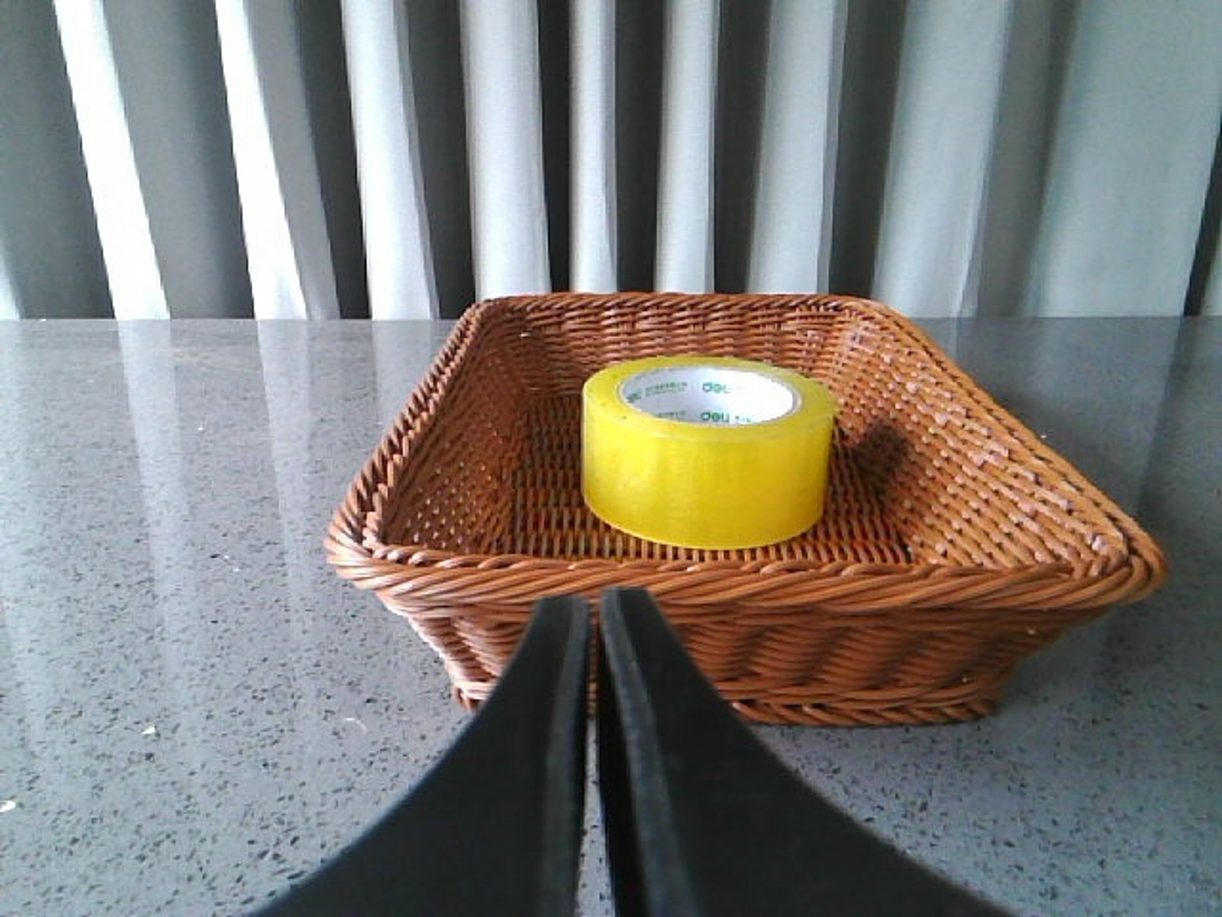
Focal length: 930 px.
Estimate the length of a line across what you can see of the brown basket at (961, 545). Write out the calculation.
Real size ≈ 24.0 cm
Edges: (345, 502), (1124, 515)
Apparent size = √((1124 - 345)² + (515 - 502)²) = 779 px
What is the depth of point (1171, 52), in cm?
70.7
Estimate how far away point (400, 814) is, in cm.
6.7
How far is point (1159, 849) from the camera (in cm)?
25.1
